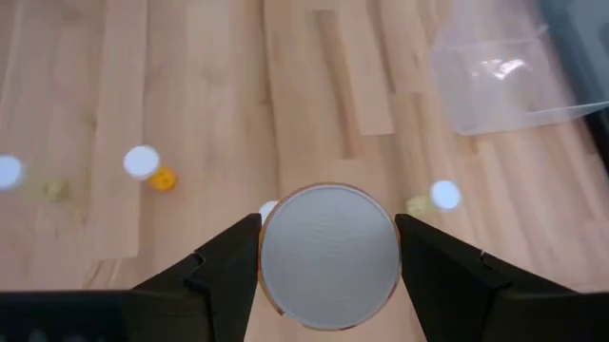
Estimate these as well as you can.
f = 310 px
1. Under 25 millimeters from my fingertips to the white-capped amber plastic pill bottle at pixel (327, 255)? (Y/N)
Y
